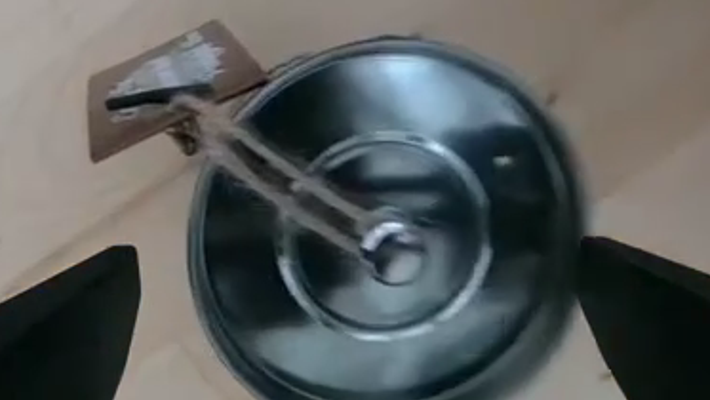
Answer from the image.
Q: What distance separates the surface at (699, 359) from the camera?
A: 8.4cm.
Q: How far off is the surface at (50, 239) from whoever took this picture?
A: 18.8cm.
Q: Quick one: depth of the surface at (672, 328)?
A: 8.9cm.
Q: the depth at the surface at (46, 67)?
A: 17.8cm.
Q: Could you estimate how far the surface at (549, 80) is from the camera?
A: 20.7cm.
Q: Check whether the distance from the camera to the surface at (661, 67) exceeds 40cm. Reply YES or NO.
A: NO.
